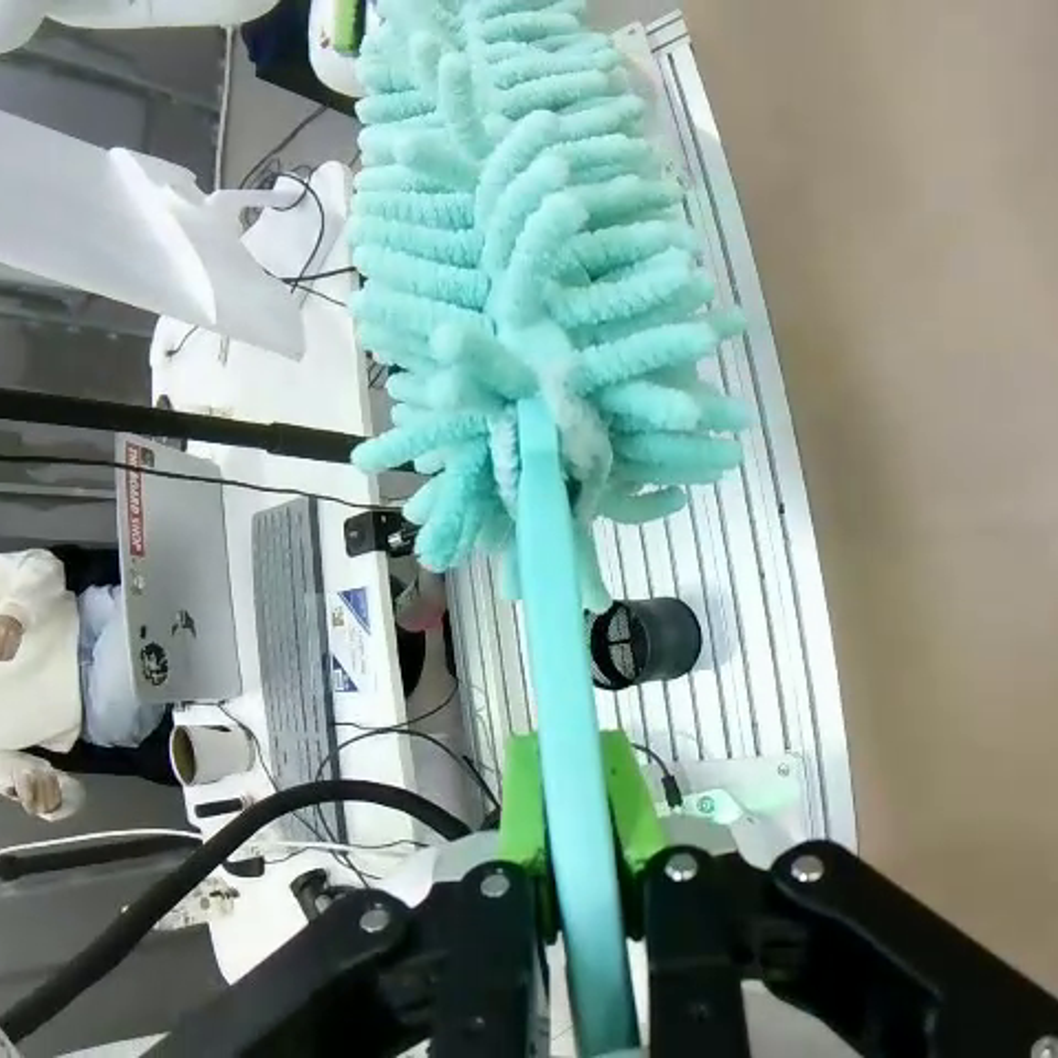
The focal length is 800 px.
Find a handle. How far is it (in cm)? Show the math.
Location: (560, 662)
Endpoints: (538, 733), (597, 725)
Size in pixels = √((597 - 538)² + (733 - 725)²) = 60 px
Actual size ≈ 1.0 cm
Distance from the camera = focal length × actual size / size in pixels = 800 × 1.0 / 60 = 13.3 cm
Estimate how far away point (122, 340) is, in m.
2.643
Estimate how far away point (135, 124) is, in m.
2.857
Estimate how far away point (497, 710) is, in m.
0.893
